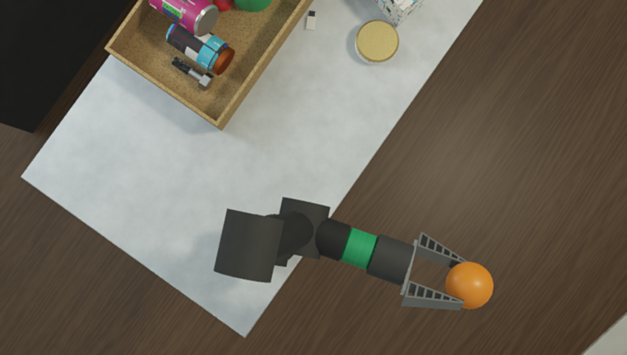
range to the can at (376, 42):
149 centimetres
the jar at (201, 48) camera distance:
146 centimetres
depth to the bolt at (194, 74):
150 centimetres
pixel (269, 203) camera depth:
151 centimetres
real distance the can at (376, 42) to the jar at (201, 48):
34 centimetres
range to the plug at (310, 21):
152 centimetres
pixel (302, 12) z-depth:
151 centimetres
